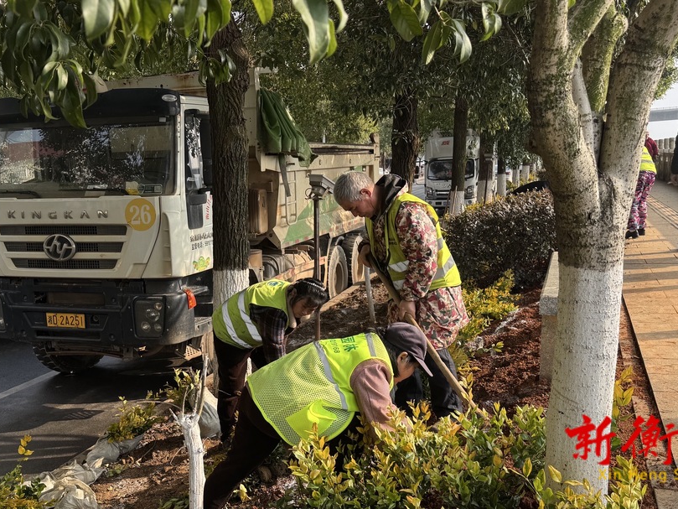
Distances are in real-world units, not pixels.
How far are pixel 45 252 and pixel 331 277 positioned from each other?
4.46m

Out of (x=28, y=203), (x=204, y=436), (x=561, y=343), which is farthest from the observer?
(x=28, y=203)

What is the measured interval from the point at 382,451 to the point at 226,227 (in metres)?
2.32

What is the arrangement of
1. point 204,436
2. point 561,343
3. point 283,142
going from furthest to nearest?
point 283,142 > point 204,436 > point 561,343

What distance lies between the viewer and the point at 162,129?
18.7ft

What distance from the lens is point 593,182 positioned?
2395 millimetres

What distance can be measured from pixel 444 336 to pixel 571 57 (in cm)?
199

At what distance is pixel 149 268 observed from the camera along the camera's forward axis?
18.2 feet

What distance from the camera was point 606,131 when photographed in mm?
2495

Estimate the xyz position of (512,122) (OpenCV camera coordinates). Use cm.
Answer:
(411, -315, 1585)

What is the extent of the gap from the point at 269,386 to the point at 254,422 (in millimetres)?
189

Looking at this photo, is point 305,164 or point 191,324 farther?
point 305,164

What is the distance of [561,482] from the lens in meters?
2.54

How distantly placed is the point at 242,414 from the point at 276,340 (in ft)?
2.90

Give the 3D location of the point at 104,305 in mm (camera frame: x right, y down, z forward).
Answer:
(-2062, 449, 5680)

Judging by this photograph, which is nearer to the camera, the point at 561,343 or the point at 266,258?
the point at 561,343

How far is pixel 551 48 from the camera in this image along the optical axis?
2288 millimetres

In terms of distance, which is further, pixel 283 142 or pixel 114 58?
pixel 283 142

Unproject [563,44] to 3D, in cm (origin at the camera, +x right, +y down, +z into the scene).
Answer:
(77, -72, 229)

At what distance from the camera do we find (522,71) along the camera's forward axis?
312 inches

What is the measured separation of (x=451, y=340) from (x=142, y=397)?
3430 mm

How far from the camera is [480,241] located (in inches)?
297

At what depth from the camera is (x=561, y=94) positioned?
2307 millimetres
